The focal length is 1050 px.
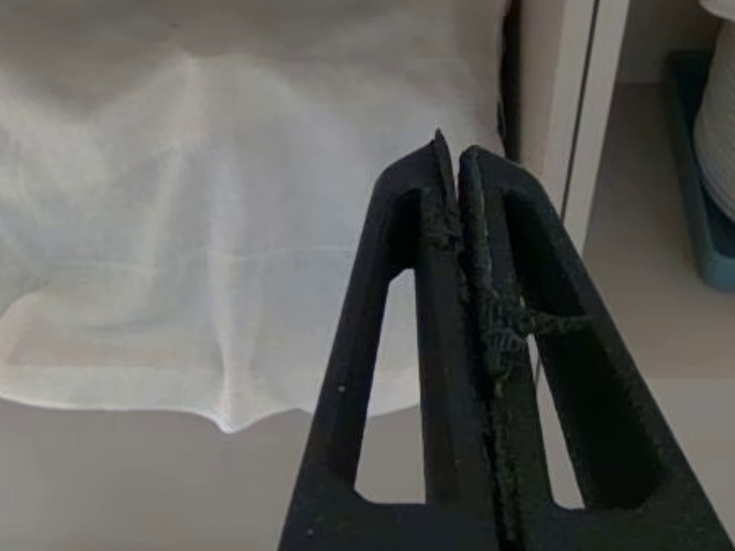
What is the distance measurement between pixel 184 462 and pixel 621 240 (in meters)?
0.424

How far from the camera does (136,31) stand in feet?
2.514

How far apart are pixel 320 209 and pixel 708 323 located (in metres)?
0.321

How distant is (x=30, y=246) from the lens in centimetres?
82.3

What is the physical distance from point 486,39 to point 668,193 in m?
0.247

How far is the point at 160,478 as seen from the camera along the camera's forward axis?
969 mm

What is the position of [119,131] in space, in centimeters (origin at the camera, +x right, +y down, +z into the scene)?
(-17.5, -10.3, 75.1)

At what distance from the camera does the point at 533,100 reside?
687mm

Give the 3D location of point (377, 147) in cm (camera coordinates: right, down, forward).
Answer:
(0.7, -9.3, 76.1)

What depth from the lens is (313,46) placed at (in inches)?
29.51

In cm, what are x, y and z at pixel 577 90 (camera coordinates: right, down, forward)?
(11.8, -10.4, 59.4)

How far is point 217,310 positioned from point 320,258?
8.6cm

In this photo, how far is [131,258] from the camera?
0.803m

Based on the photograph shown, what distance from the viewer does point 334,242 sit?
0.790m

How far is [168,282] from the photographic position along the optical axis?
802mm

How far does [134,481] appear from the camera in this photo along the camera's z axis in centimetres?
97.7
